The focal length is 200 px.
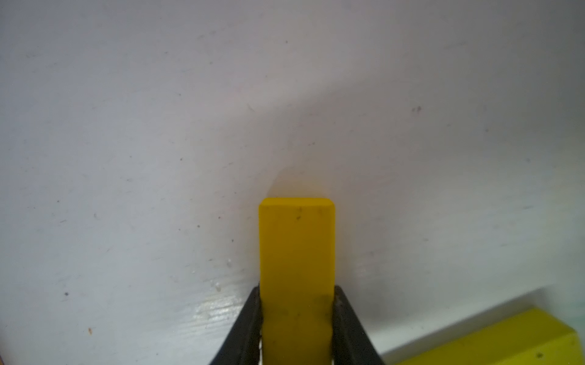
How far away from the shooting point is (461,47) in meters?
0.082

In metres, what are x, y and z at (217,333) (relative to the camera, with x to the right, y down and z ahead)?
(-0.035, 0.068, 0.099)

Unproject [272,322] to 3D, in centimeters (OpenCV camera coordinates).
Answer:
(-0.7, 5.2, 8.0)

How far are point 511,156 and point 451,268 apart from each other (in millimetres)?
52

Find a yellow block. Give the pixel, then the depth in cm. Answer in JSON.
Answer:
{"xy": [296, 240], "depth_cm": 7.7}

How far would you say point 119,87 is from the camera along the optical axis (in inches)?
3.32

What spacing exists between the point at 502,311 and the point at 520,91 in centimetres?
9.1

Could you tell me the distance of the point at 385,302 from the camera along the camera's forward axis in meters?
0.096

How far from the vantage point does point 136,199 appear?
0.089m

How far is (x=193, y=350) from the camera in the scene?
99 millimetres

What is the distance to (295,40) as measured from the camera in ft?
0.272

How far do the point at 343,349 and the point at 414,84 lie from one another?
0.323 ft

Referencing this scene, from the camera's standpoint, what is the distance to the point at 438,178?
88 mm

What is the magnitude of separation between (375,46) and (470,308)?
4.62 inches

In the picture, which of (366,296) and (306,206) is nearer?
(306,206)

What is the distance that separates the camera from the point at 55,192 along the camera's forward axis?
8.9 cm
